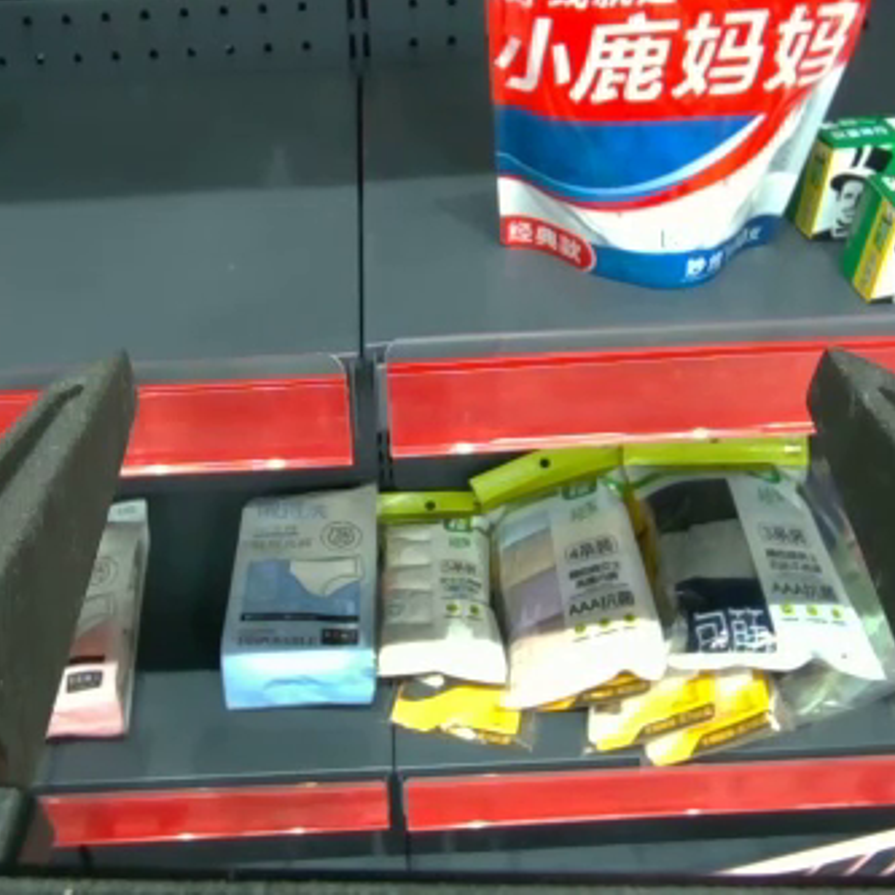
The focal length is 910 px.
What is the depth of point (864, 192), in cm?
37.8
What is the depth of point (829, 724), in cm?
67.4
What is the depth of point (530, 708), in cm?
67.9
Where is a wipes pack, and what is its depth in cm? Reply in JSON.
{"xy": [299, 616], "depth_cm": 71.5}
